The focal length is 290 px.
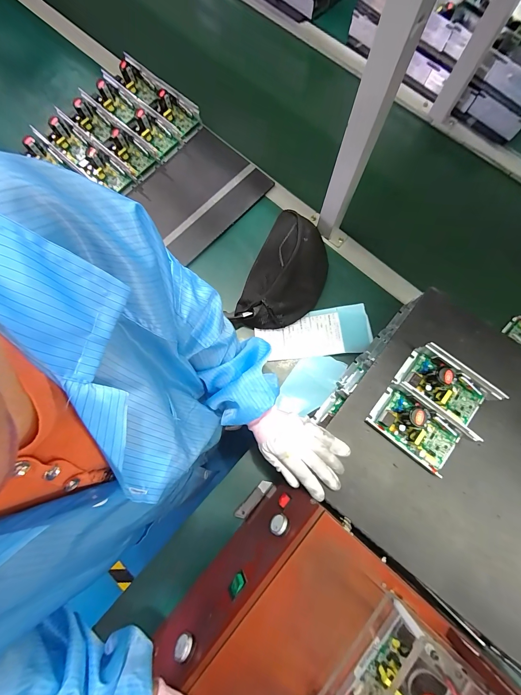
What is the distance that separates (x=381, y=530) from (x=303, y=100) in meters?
1.266

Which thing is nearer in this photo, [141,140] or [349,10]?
[141,140]

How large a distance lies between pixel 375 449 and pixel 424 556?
155 millimetres

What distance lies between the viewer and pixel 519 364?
473mm

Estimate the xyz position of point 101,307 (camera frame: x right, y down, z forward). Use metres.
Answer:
(-0.113, -0.028, 0.206)

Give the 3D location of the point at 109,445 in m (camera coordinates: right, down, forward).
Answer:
(-0.106, 0.068, 0.203)

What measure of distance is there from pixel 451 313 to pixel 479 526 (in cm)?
32.9

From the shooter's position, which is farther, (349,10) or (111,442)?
(349,10)

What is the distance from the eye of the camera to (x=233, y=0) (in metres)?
0.891

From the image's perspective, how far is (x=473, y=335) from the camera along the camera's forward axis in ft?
1.596

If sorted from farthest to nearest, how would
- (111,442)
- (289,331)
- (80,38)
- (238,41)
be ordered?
(238,41) → (80,38) → (289,331) → (111,442)

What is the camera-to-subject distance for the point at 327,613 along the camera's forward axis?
372mm

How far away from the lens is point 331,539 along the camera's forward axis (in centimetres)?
39.8

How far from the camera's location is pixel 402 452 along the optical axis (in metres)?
0.444

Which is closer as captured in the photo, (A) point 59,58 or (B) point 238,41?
(A) point 59,58

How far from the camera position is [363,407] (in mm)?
463

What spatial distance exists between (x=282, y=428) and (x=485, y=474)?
1.033 feet

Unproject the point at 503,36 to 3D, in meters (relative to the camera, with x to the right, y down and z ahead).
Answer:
(0.562, -0.719, 0.673)

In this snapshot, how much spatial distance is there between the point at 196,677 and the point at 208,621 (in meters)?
0.051

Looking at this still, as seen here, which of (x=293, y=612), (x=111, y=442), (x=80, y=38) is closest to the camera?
(x=111, y=442)

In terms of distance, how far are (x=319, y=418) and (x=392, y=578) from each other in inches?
9.15

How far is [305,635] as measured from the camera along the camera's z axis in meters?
0.365

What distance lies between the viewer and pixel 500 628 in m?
0.391
